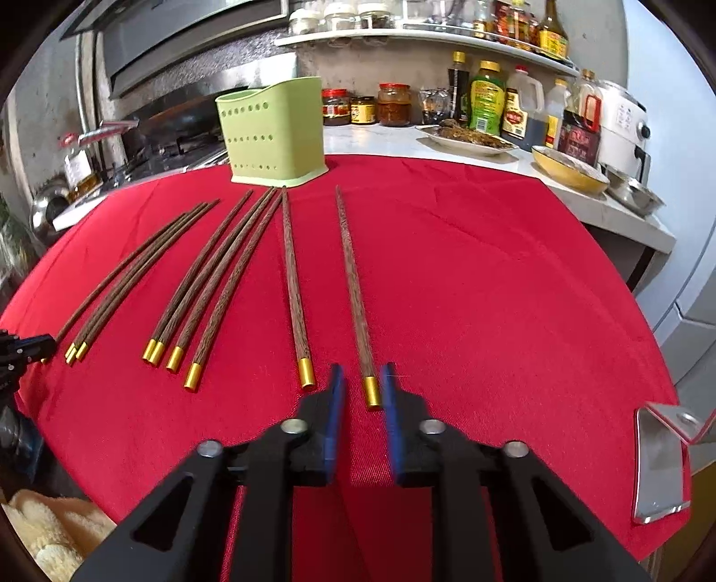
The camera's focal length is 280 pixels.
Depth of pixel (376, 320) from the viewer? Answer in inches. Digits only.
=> 6.3
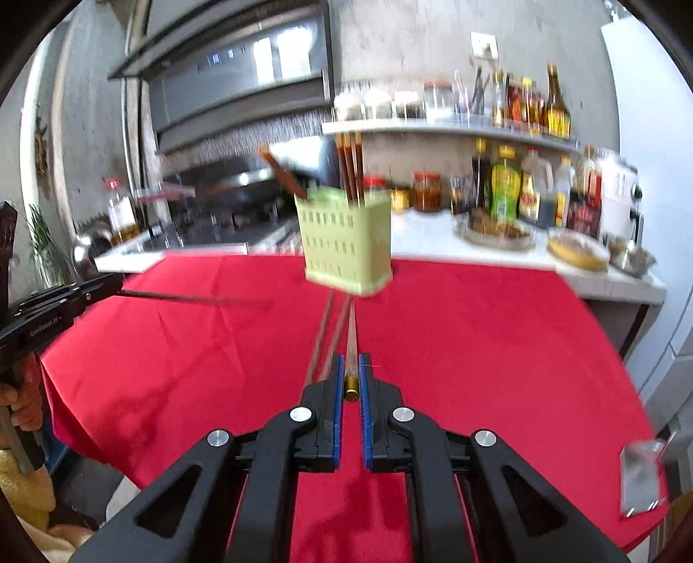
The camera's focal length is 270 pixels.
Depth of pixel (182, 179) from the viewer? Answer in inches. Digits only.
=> 39.8
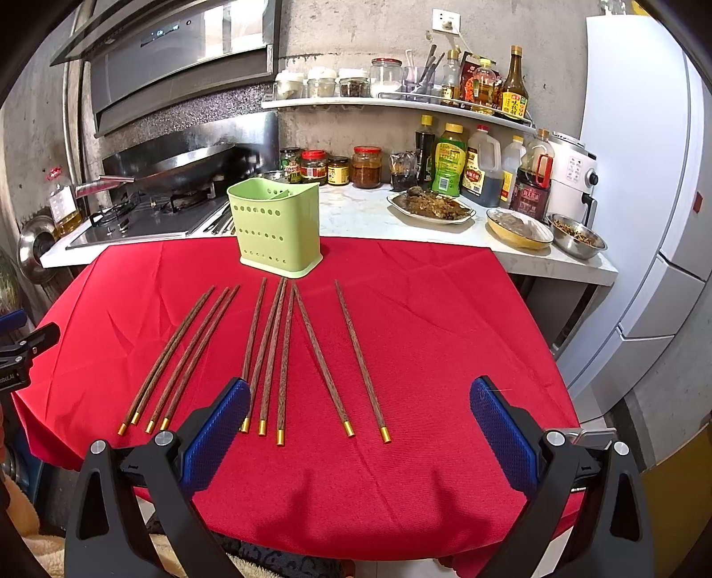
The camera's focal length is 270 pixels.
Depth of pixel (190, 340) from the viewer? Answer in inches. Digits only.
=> 12.4
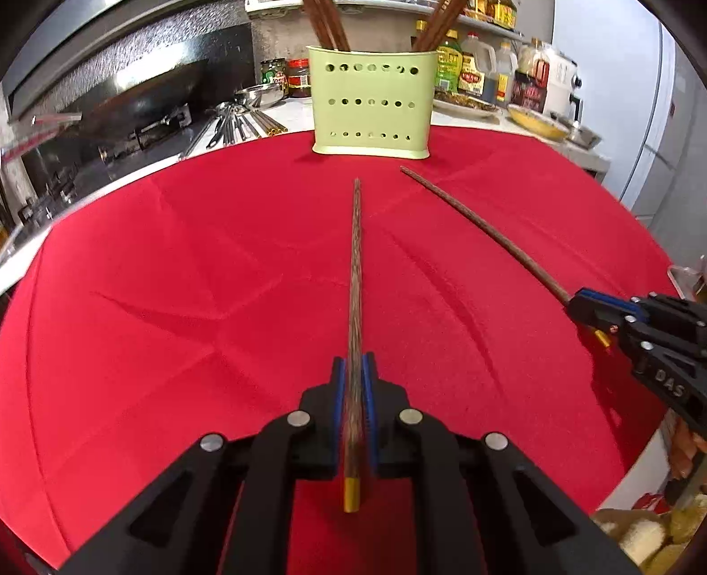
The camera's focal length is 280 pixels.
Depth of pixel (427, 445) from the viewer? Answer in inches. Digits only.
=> 2.5
